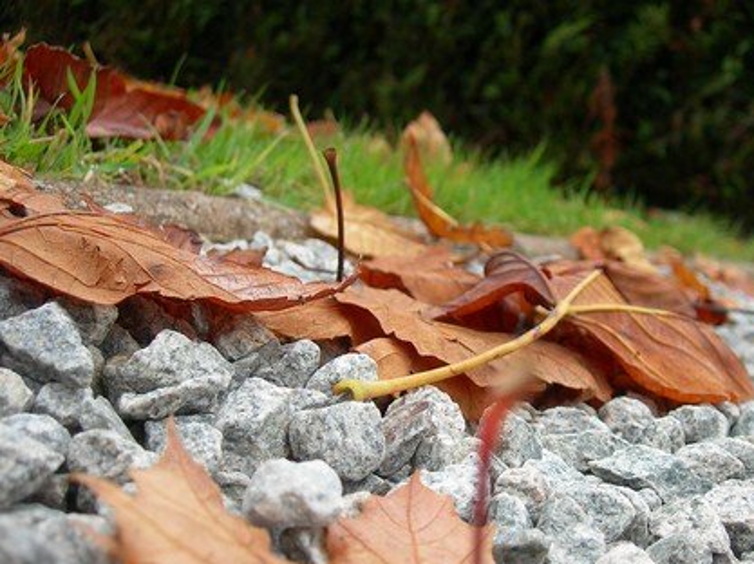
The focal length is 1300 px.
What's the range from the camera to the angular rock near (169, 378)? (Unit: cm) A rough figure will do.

25 centimeters

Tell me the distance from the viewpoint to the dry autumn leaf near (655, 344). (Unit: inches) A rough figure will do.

13 inches

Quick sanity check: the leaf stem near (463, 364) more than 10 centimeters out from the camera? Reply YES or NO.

YES

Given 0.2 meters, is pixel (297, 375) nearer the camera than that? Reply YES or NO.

NO

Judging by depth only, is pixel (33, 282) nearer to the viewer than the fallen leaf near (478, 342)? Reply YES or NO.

YES

